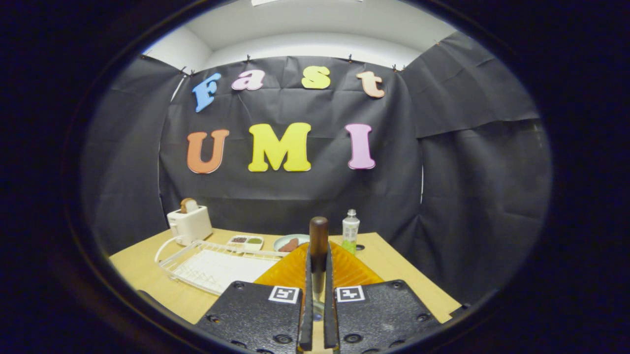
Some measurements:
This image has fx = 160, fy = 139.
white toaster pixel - (189, 223)
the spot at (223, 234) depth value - 642 mm.
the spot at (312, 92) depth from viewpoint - 830 mm.
